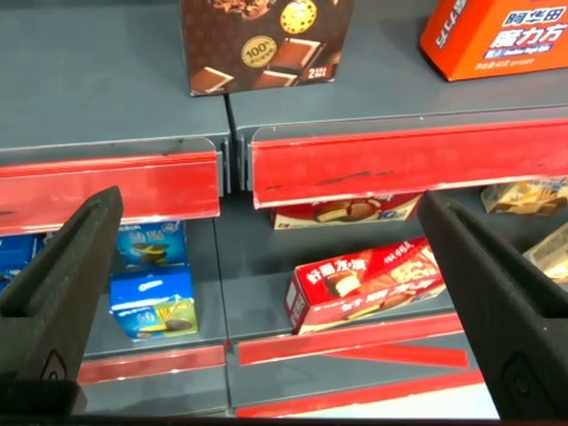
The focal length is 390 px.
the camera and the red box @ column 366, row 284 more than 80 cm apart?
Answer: No.
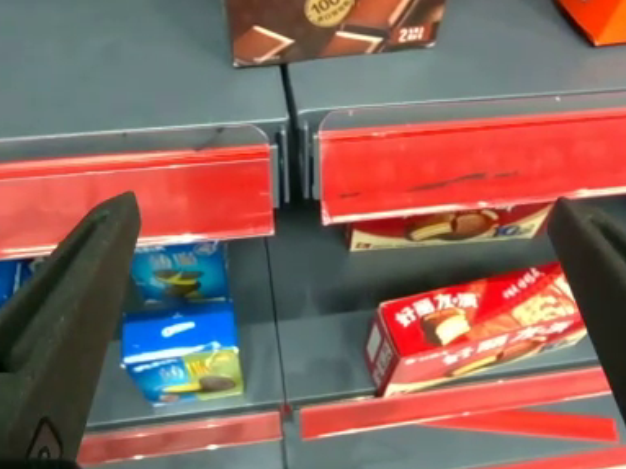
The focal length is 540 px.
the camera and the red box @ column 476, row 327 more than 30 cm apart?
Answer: Yes.
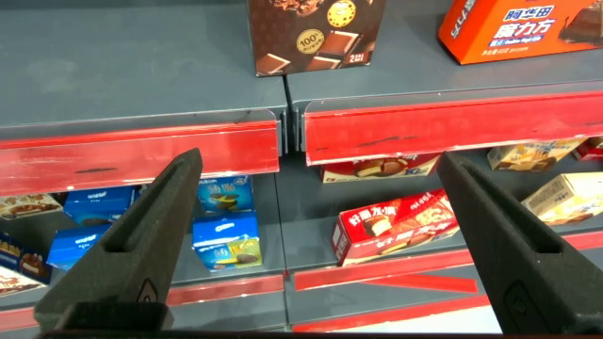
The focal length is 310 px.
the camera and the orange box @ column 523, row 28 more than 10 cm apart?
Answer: Yes.
